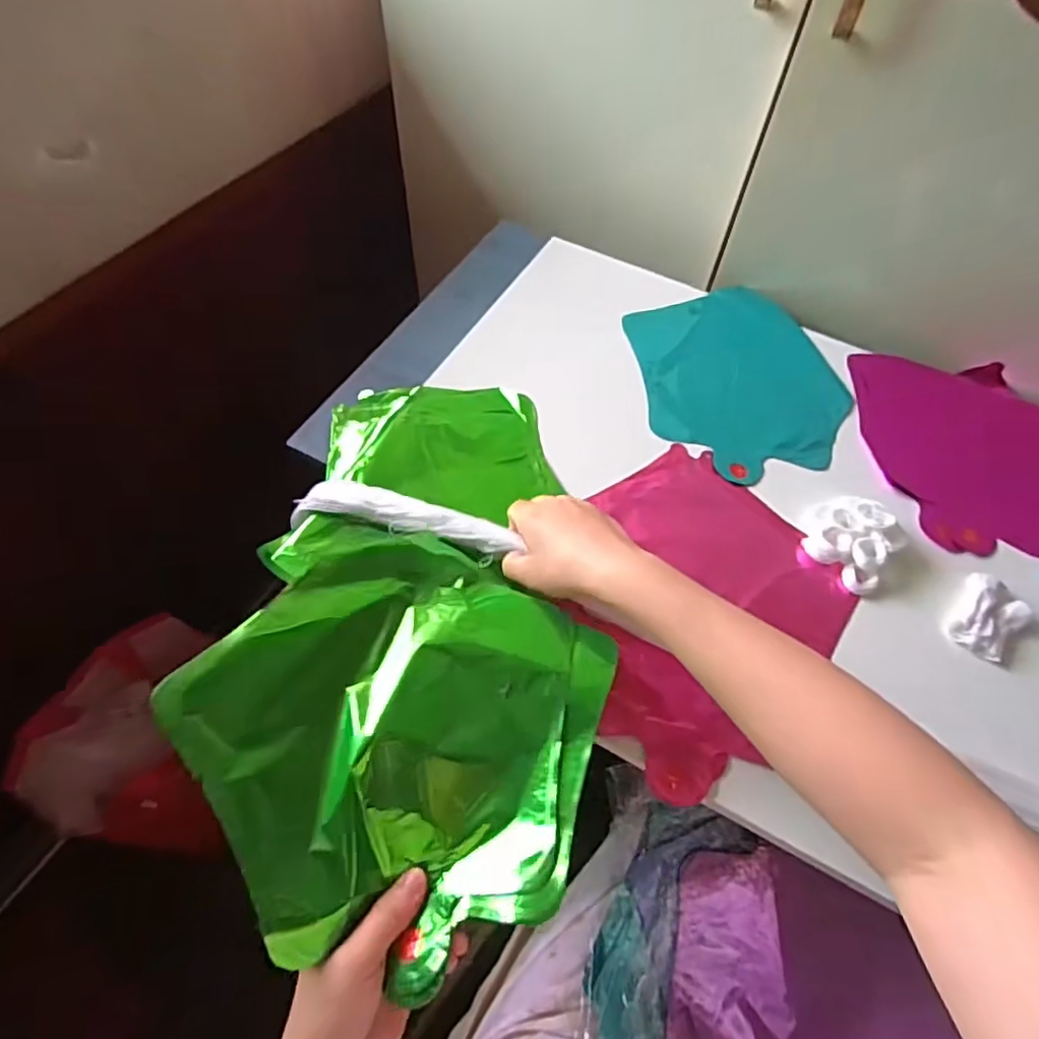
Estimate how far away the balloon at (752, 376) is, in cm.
59.2
